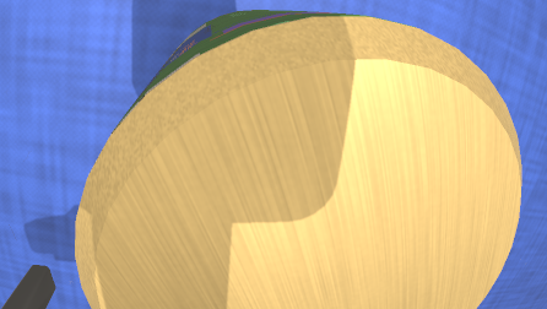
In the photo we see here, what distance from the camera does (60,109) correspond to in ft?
0.430

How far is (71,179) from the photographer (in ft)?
0.475

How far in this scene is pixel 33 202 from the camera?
0.146 meters

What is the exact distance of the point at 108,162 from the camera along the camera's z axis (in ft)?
0.115

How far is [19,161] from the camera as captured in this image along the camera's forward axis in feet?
0.445

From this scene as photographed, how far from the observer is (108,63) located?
128 mm

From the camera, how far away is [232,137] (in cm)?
3.3

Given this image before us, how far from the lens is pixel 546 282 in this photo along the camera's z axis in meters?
0.265

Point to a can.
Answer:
[298,206]
